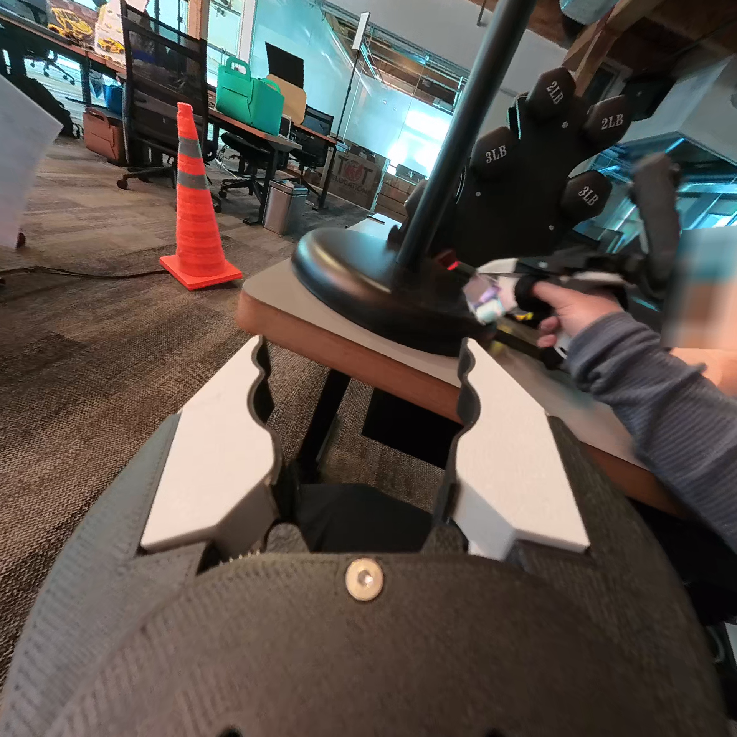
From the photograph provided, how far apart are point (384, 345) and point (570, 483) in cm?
19.5

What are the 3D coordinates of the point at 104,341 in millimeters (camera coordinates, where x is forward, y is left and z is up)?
(1058, 904, 94)

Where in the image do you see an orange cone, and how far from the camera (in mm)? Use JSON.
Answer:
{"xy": [197, 207], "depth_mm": 1385}

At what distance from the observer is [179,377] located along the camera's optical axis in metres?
1.050

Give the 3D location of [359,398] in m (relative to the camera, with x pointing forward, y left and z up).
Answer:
(1.323, 0.037, -0.127)

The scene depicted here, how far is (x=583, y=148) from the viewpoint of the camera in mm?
446

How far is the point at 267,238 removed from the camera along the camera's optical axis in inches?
100.83

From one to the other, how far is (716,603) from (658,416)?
0.704 feet

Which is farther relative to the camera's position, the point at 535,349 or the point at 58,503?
the point at 58,503

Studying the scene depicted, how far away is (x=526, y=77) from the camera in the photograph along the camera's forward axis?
4.497m

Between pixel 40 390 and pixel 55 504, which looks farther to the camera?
pixel 40 390

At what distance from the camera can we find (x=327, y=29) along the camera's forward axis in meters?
4.825

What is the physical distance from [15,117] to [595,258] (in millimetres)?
1509

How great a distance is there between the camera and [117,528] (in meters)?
0.061

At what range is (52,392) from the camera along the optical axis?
84.7 cm

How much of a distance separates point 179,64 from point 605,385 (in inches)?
112.21

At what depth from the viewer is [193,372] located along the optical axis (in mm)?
1092

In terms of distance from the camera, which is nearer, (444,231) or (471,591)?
(471,591)
